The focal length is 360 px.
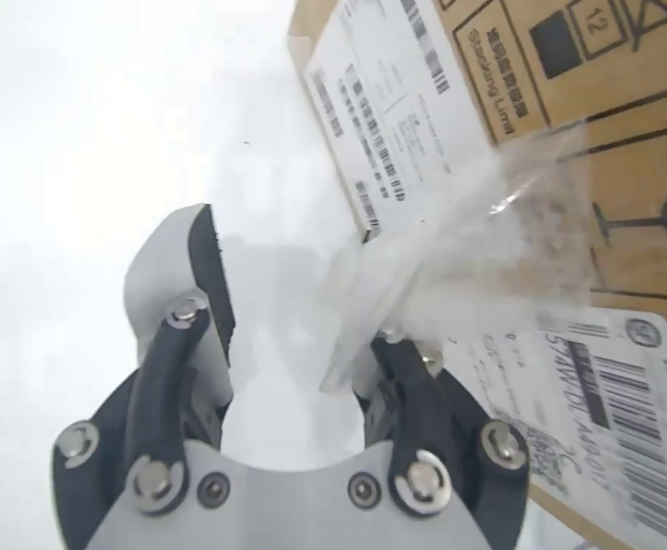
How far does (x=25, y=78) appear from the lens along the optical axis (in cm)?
13.6

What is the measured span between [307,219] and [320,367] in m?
0.080

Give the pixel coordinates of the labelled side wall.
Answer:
(610, 30)

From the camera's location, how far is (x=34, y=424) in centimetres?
15.1

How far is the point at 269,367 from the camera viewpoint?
18.7 centimetres

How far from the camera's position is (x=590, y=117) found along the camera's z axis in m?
0.073

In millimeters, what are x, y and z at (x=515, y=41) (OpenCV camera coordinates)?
(42, -53, 78)

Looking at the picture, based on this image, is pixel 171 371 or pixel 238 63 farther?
pixel 238 63

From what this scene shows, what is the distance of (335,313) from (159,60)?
15.8cm

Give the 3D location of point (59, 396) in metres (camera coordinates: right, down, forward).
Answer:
(-0.127, 0.058, 0.154)

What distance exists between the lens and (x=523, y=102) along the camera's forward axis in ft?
0.276

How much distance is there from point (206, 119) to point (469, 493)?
6.89 inches

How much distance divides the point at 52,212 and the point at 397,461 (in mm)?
172

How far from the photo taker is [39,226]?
145 millimetres

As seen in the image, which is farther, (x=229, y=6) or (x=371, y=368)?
(x=229, y=6)

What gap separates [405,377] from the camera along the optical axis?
0.278 ft

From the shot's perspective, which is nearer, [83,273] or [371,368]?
[371,368]

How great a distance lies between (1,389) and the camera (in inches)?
5.71
